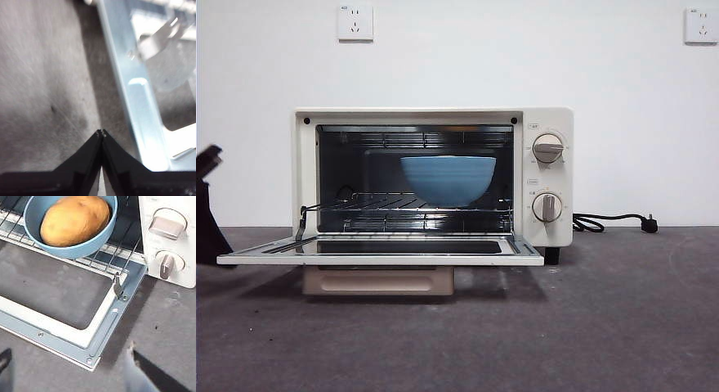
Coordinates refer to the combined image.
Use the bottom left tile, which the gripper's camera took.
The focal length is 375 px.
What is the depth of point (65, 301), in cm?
56.0
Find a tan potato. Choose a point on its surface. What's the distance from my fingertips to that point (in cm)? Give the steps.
Where the fingertips would meet: at (69, 358), depth ≈ 13.4 cm
Tan potato: at (74, 218), depth ≈ 45.4 cm
Forward = object depth - fingertip depth = 45.4 - 13.4 = 32.0 cm
Right of the fingertips ≈ 0.6 cm
Down from the fingertips ≈ -10.7 cm
Total distance = √(forward² + right² + down²) = √(32.0² + 0.6² + (-10.7)²) = 33.7 cm
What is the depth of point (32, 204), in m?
0.49
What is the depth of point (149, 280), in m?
0.55
